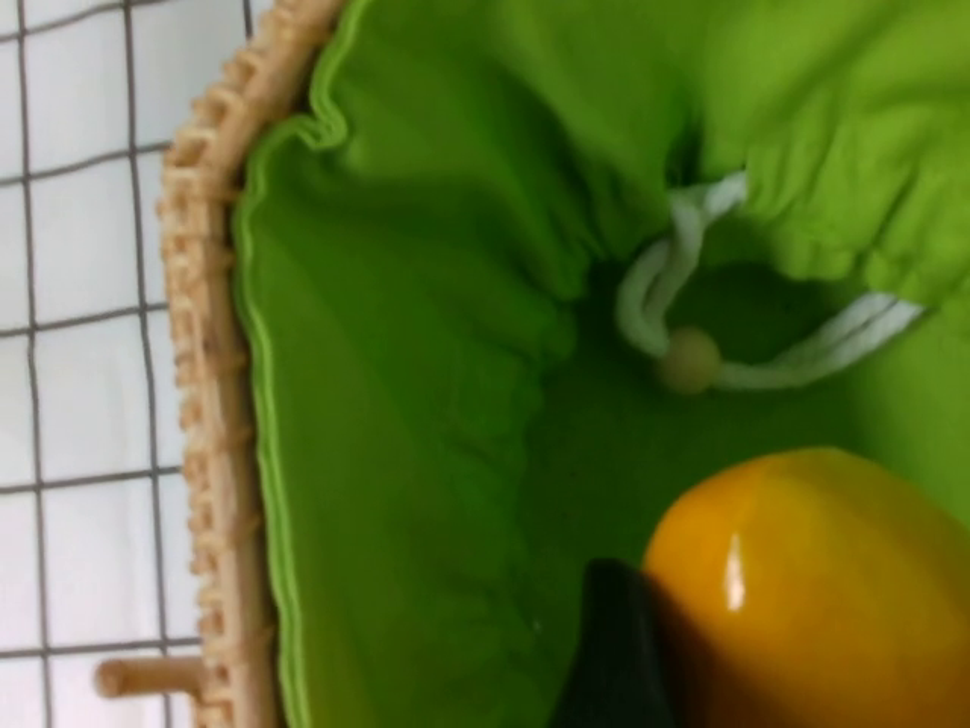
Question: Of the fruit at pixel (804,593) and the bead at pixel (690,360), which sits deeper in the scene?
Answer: the bead

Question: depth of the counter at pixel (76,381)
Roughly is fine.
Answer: 28 centimetres

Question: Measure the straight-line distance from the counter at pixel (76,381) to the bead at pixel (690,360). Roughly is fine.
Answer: 19 centimetres

